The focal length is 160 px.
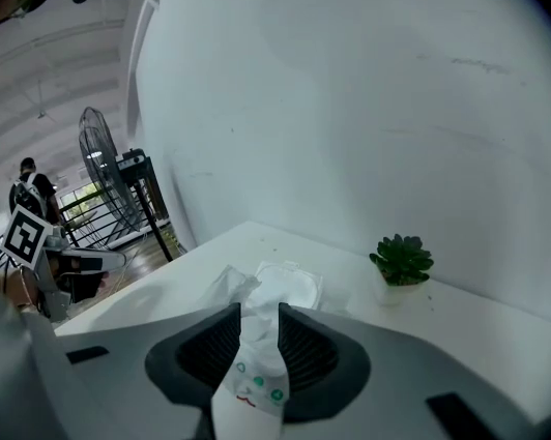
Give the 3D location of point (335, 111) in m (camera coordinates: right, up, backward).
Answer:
(0.090, 0.161, -0.202)

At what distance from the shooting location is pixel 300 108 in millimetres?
232

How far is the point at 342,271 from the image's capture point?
0.23 metres

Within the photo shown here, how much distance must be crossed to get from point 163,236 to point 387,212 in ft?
8.90

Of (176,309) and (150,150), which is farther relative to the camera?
(150,150)

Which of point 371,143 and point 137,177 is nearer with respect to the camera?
point 371,143

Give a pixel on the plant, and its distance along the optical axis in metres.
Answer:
(402,261), 0.140 metres

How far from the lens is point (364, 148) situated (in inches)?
7.81

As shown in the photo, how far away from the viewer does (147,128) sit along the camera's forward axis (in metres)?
1.02

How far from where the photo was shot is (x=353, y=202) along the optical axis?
0.24 metres

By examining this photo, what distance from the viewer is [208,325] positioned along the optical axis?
6.7 centimetres

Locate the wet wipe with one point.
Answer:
[253,362]

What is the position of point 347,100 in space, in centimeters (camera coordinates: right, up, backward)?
(10.3, 16.8, -18.4)

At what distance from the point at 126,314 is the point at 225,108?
19.44 inches

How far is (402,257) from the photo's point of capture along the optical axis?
141 mm

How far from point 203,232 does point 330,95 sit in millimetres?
829

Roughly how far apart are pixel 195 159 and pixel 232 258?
0.48 meters

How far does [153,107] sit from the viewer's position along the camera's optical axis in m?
0.74

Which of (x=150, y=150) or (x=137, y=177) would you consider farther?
(x=150, y=150)
